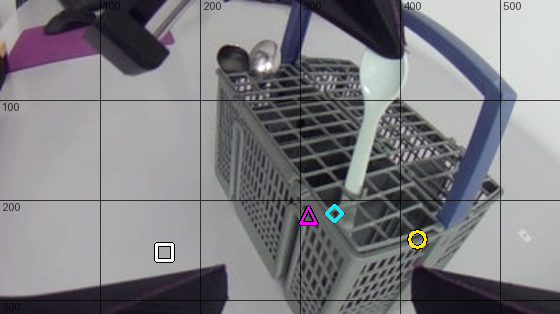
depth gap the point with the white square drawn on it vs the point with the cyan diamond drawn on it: 0.10 m
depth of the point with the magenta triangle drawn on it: 0.21 m
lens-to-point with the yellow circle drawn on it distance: 0.19 m
